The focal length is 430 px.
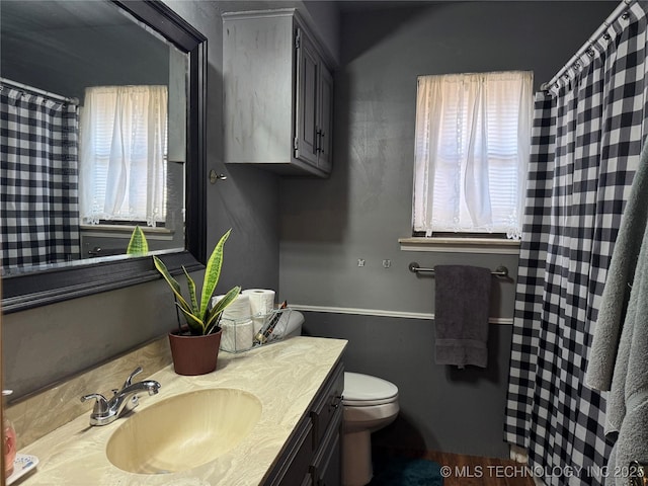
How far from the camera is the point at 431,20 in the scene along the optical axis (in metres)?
2.42

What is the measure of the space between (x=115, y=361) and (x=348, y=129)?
185 cm

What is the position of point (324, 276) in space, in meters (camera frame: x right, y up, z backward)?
(0.00, -0.21, -2.62)

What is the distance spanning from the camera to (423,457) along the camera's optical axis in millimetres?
2445

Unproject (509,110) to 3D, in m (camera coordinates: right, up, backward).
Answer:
(1.03, 0.73, -2.36)

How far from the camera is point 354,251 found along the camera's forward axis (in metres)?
2.58

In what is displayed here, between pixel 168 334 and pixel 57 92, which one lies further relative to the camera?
pixel 168 334

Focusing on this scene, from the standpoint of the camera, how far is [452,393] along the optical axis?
8.12ft

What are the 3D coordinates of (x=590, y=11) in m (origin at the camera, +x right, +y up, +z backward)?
(1.41, 1.23, -2.26)

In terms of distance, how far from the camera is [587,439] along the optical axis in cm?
152

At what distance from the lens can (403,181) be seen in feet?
8.18

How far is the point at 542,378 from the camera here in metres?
2.07

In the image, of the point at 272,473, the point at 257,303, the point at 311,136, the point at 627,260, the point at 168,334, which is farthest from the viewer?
the point at 311,136

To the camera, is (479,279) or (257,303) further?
(479,279)

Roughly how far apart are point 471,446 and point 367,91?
7.06 feet

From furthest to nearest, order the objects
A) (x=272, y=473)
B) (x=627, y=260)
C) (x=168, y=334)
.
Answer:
(x=168, y=334) > (x=627, y=260) > (x=272, y=473)

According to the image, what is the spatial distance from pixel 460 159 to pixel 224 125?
134cm

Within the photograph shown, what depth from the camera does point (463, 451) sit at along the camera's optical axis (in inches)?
97.0

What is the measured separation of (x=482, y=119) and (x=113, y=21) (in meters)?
1.88

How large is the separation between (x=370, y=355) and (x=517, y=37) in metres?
1.99

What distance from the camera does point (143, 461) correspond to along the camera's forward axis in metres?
1.06

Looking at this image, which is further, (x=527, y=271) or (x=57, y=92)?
(x=527, y=271)

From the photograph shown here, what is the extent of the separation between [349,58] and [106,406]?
7.26ft
